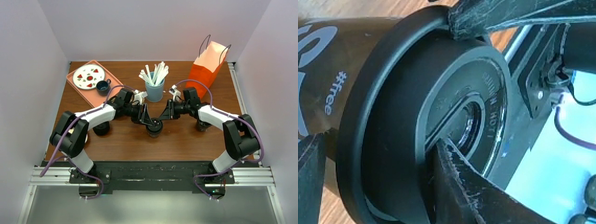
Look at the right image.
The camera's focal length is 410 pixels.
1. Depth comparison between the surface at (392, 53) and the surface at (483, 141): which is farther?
The surface at (483, 141).
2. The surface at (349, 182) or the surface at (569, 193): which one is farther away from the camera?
The surface at (569, 193).
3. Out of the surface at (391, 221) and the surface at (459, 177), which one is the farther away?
The surface at (391, 221).
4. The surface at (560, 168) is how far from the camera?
0.64m.
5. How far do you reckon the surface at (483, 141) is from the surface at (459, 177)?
0.06m.
